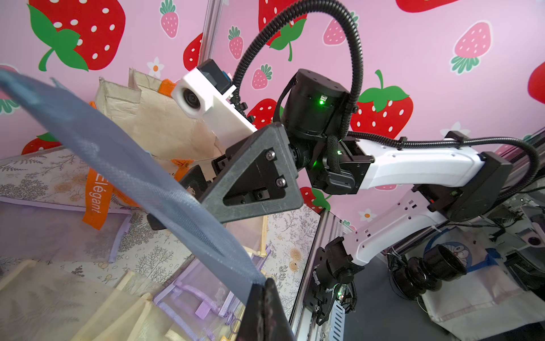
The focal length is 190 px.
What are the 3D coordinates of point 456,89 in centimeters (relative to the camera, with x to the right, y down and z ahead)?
(48.7, -21.0, 48.8)

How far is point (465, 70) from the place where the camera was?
0.468 meters

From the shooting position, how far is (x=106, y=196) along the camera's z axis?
0.339 meters

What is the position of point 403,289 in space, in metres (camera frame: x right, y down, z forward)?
(0.445, 0.341, 0.613)

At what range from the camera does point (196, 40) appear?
0.717 metres

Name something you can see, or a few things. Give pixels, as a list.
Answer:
- canvas bag [159, 118]

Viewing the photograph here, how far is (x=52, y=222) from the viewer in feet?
1.256

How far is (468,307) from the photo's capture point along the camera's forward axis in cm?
53.0

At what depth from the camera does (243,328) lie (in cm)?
6.4

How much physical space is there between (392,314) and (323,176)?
1.918ft

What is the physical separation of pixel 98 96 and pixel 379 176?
19.88 inches

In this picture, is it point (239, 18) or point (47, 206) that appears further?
point (239, 18)

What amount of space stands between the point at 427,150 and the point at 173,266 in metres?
0.501

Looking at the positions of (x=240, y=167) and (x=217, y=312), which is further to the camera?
(x=217, y=312)

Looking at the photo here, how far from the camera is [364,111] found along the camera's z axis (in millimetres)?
595

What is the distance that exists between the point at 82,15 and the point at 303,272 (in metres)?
0.772

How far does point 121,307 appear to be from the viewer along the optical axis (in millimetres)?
336

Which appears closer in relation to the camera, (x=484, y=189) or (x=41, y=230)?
(x=484, y=189)
